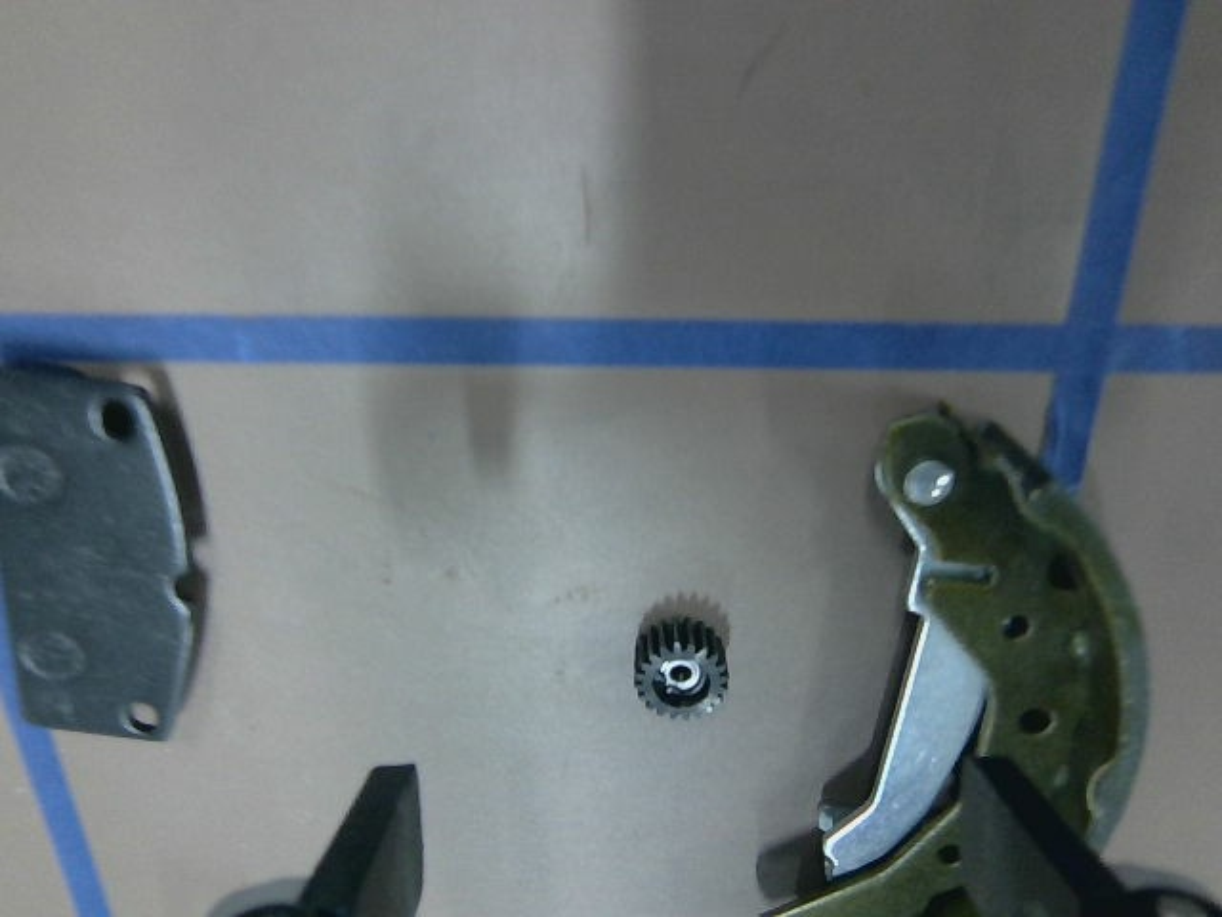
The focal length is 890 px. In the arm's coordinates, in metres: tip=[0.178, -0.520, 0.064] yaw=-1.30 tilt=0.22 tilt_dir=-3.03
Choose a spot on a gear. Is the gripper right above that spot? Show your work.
Gear: at (680, 667)
Where the gripper would land: (677, 651)
Offset right in the image ≈ 0.001 m
Offset up in the image ≈ -0.005 m
Image right, in the arm's axes = (cos(yaw), sin(yaw)) = (cos(-1.30), sin(-1.30)) = (0.267, -0.964)
Image up, in the arm's axes = (-sin(yaw), cos(yaw)) = (0.964, 0.267)
Move = offset right · image right + offset up · image up = 0.001 · (0.267, -0.964) + (-0.005) · (0.964, 0.267) = (-0.005, -0.002) m
Target = tip + move = (0.178, -0.520) + (-0.005, -0.002) = (0.173, -0.522) m
Length of the move = √((-0.005)² + (-0.002)²) = 0.005 m
Lined up (within 0.02 m)? 0.005 < 0.02, so yes
